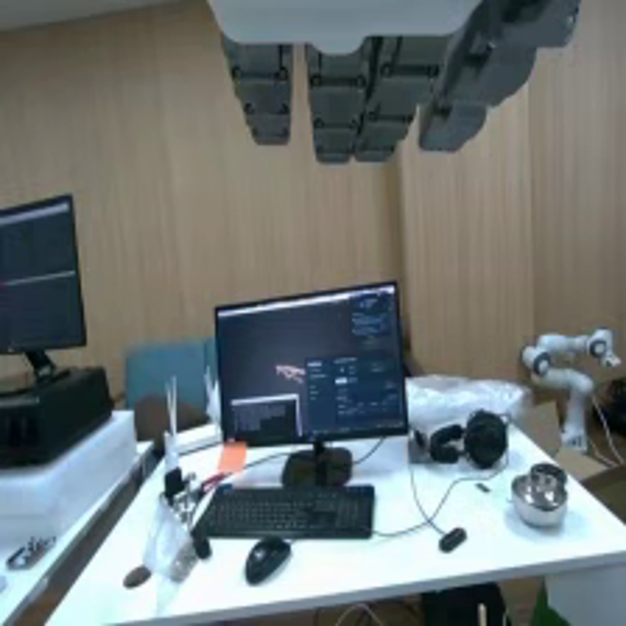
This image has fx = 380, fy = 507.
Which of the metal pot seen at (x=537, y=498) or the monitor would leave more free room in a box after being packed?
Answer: the metal pot
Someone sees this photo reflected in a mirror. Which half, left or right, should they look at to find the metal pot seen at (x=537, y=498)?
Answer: left
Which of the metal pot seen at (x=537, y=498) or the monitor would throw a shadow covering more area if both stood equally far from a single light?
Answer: the monitor
